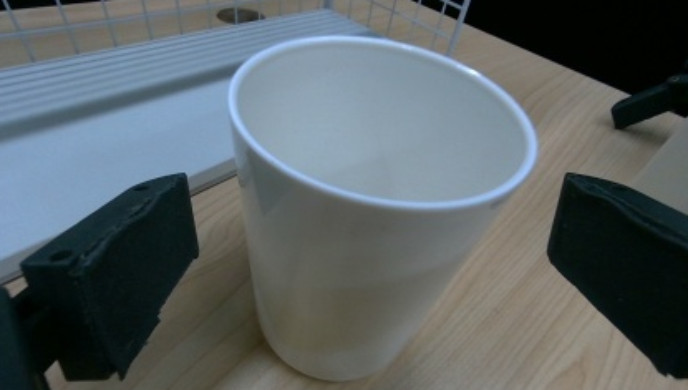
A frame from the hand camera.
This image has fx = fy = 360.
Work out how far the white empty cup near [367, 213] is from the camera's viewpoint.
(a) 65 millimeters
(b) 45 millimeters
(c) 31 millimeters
a
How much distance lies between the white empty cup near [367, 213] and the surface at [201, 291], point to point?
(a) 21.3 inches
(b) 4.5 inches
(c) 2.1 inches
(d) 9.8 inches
b
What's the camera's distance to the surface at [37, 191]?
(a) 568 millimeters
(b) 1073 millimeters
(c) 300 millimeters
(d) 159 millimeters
d
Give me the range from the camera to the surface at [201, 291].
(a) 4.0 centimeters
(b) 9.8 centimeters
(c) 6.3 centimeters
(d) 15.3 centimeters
d
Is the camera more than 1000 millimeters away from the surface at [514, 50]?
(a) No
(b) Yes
a
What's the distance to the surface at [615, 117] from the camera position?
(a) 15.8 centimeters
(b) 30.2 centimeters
b
